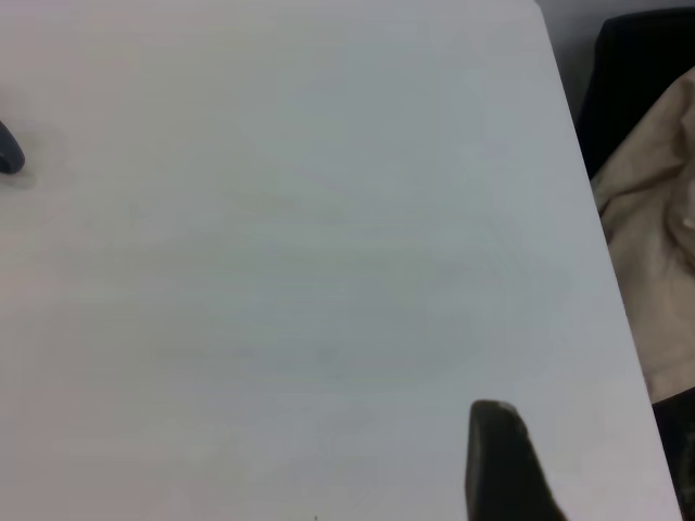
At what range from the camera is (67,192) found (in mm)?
560

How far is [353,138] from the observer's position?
61.4cm

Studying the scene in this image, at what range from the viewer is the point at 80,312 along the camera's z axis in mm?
508

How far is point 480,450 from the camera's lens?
0.342 feet

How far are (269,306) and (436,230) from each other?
0.159 m

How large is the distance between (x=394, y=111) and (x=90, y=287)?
31.9 centimetres

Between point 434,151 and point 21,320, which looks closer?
point 21,320

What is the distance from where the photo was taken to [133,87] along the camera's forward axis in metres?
0.624

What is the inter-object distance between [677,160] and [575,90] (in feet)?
0.676

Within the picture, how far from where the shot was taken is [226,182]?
578 millimetres

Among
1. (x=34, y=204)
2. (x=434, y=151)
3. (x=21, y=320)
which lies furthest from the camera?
(x=434, y=151)

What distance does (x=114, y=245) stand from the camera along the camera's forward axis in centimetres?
53.9

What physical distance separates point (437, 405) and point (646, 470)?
0.155 metres

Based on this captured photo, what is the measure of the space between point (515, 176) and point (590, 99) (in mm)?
268

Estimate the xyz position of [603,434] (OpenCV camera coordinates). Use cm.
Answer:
(19.2, 12.4, 49.0)

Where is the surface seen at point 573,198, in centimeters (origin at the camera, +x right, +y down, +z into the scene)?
(20.9, -6.1, 59.9)

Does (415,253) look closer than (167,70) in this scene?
Yes

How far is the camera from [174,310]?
51.4cm

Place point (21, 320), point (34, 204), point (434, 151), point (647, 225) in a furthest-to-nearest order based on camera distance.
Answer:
point (647, 225) → point (434, 151) → point (34, 204) → point (21, 320)

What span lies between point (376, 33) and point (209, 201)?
0.267 metres

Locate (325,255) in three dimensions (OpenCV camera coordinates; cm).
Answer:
(-1.4, -0.9, 54.9)

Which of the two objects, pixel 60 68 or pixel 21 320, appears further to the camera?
pixel 60 68

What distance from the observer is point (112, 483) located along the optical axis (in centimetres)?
44.7
